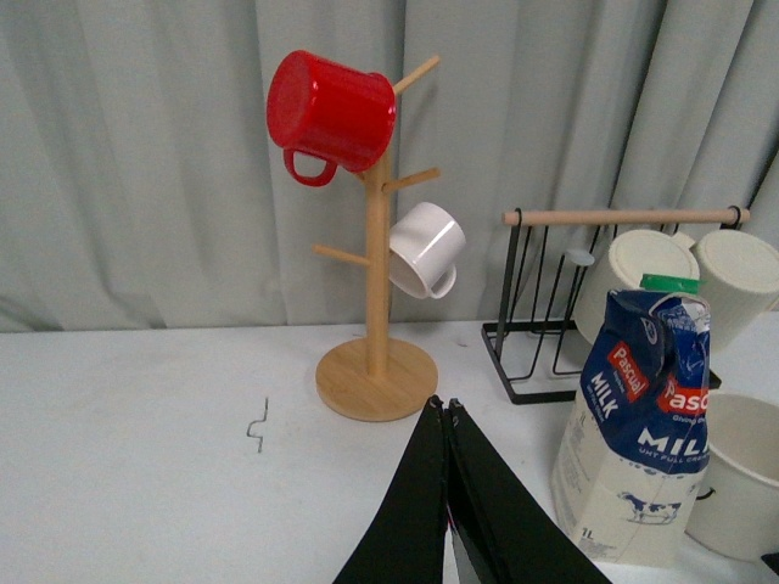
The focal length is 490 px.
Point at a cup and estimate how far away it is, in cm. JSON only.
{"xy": [426, 240], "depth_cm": 44.5}
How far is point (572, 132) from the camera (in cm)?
47.6
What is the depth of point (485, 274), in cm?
56.3
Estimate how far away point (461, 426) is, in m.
0.087
